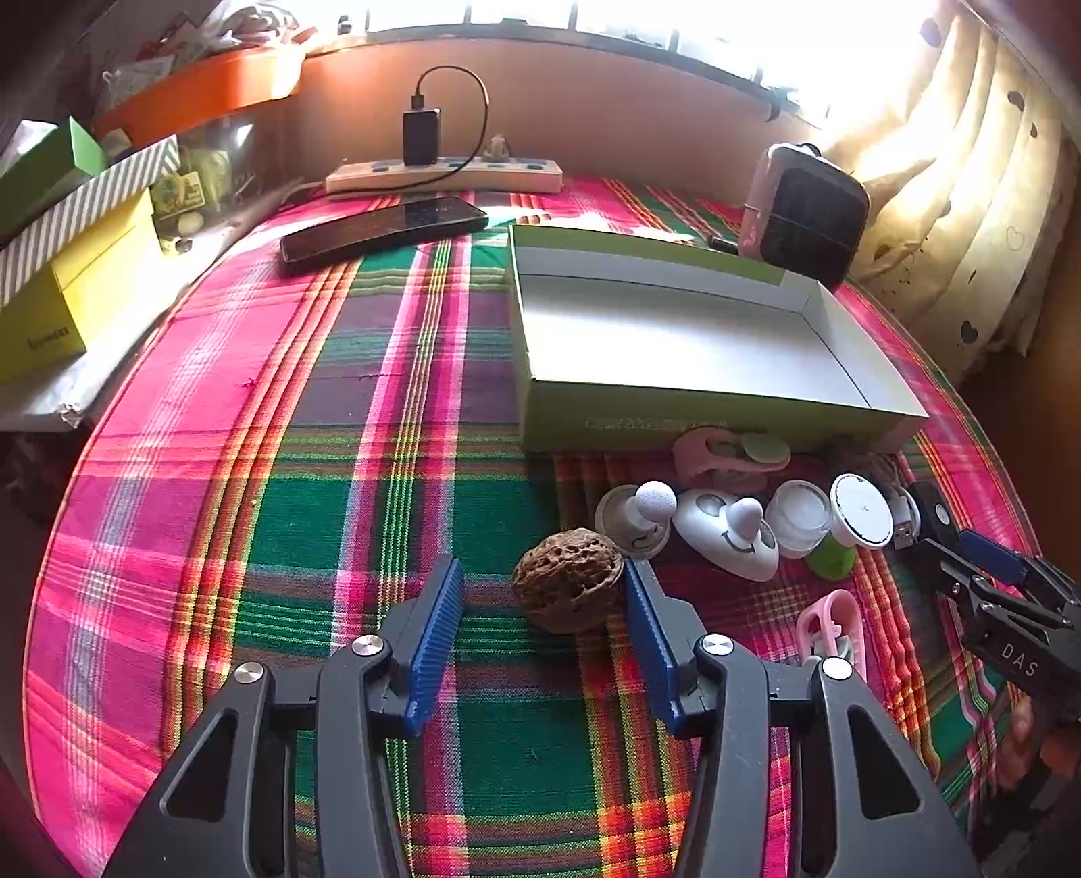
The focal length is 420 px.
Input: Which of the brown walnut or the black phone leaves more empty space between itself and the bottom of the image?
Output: the black phone
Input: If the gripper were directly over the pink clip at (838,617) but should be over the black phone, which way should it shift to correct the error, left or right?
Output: left
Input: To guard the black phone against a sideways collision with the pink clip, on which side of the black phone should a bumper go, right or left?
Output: right
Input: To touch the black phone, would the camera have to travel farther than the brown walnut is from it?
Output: yes
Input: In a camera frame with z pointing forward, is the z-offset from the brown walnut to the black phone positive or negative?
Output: positive
